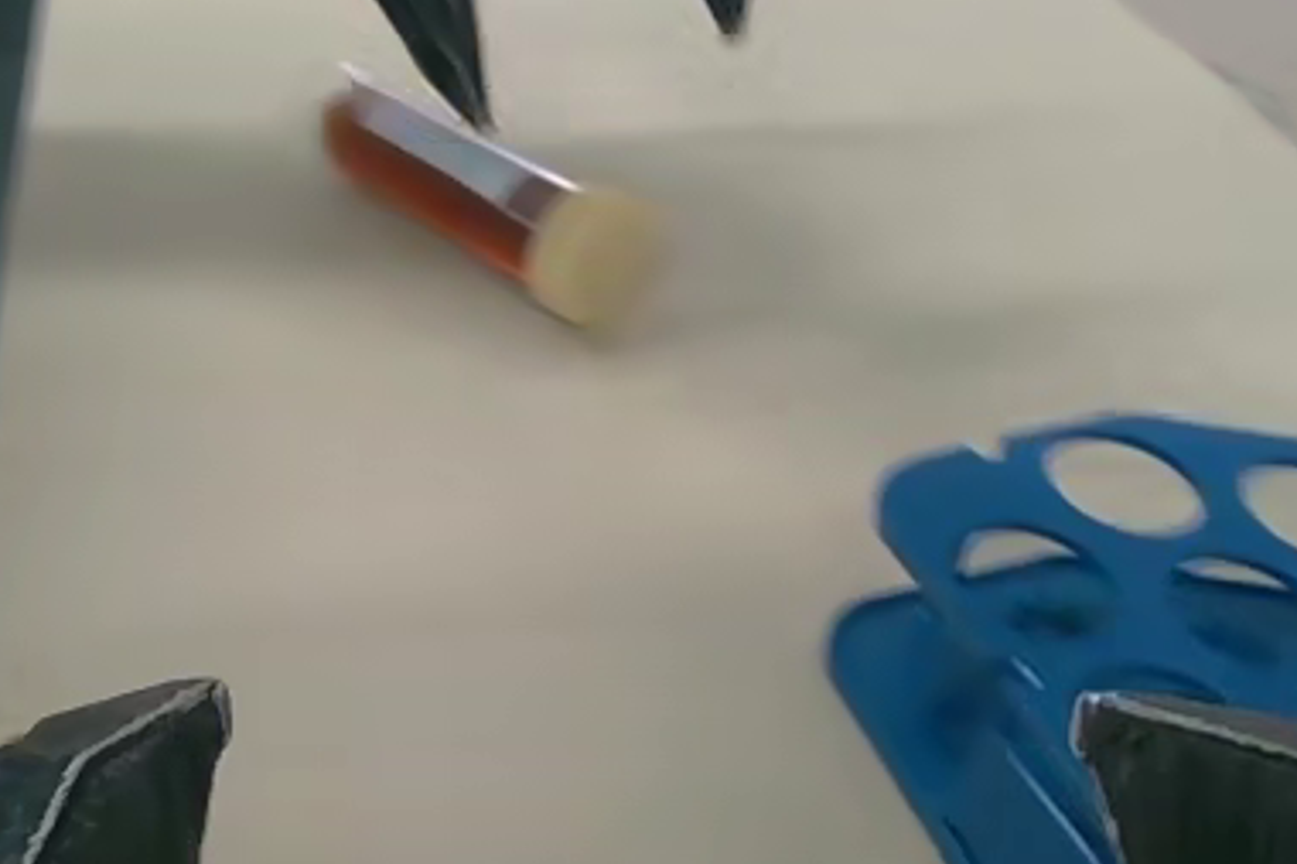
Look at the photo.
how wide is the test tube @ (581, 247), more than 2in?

no

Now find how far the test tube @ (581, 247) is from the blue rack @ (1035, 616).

14.8cm

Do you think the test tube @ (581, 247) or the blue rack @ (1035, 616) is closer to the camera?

the blue rack

